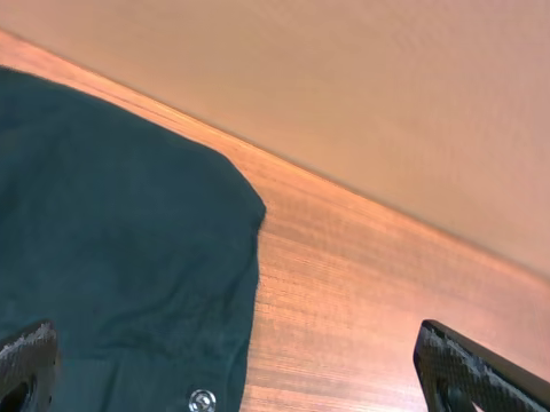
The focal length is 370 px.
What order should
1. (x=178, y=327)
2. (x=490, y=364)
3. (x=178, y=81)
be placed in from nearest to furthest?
(x=490, y=364), (x=178, y=327), (x=178, y=81)

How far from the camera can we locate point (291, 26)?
12.17 inches

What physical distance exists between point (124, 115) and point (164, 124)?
79 mm

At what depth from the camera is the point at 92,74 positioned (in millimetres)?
359

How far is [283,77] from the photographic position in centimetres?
34.9

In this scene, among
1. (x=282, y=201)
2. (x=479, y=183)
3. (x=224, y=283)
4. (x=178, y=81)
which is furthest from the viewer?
(x=479, y=183)

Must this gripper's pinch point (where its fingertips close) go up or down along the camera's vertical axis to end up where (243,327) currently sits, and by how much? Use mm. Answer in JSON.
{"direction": "down", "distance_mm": 65}

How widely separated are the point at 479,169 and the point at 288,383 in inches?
12.13

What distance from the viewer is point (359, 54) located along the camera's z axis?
32.6 cm

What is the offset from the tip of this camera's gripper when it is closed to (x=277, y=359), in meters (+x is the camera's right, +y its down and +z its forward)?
(0.012, 0.096, 0.220)

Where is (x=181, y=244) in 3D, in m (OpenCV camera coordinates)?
(-0.073, 0.030, 0.283)

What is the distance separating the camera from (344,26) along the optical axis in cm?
30.6

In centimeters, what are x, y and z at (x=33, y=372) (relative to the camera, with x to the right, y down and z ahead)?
(-5.5, 3.8, 7.9)

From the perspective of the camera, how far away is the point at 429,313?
1.437 feet

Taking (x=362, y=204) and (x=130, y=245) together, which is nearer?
(x=130, y=245)

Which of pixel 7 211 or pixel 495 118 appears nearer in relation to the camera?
pixel 7 211

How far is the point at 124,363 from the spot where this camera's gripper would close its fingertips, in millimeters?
173

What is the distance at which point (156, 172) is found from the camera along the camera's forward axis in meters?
0.292

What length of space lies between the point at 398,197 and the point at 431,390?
0.412 m

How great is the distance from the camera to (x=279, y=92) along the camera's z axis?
0.365m

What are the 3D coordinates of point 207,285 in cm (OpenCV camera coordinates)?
(-5.3, 6.3, 28.9)

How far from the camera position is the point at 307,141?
16.36 inches

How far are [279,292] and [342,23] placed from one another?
0.237 metres

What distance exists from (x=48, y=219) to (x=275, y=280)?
0.202m

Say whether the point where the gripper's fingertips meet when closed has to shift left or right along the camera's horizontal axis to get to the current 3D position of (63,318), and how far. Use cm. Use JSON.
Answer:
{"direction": "left", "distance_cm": 11.9}

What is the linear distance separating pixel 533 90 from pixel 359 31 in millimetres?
165
